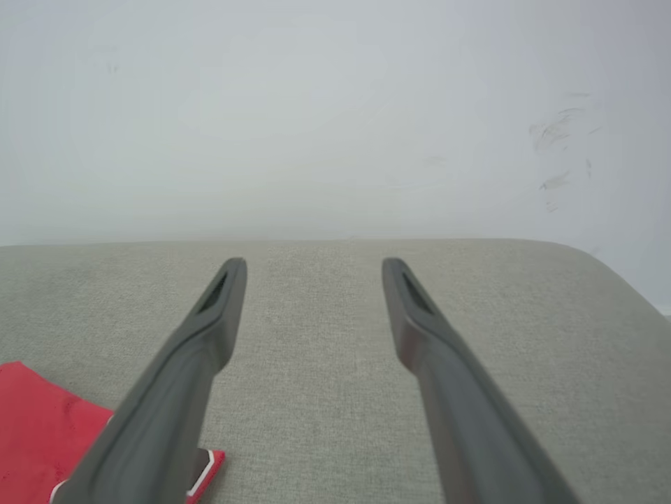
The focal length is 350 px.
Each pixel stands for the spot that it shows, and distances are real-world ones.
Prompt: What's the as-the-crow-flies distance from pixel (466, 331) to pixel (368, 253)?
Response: 17.2 cm.

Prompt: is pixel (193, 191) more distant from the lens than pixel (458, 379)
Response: Yes.

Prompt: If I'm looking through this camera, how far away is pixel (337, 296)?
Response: 38.2 cm.

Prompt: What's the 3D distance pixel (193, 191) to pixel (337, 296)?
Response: 43.4 cm.

